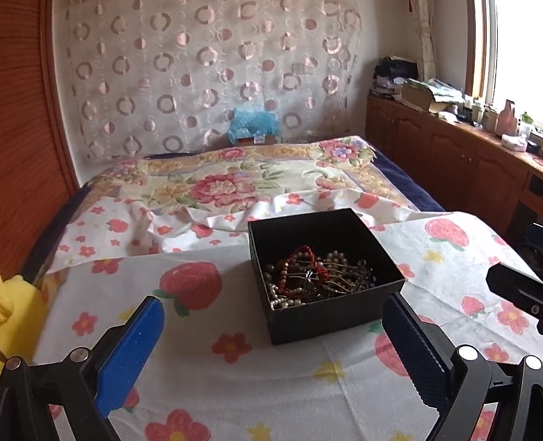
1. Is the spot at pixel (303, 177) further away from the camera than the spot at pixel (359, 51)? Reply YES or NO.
NO
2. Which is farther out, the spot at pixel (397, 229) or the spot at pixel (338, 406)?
the spot at pixel (397, 229)
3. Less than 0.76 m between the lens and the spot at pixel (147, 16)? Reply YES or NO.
NO
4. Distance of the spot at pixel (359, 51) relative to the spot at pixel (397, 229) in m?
Roughly 2.03 m in a straight line.
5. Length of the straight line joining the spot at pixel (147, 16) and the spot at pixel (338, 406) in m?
Somewhere around 2.17 m.
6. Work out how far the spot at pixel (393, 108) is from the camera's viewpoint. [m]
Roughly 1.75 m from the viewpoint.
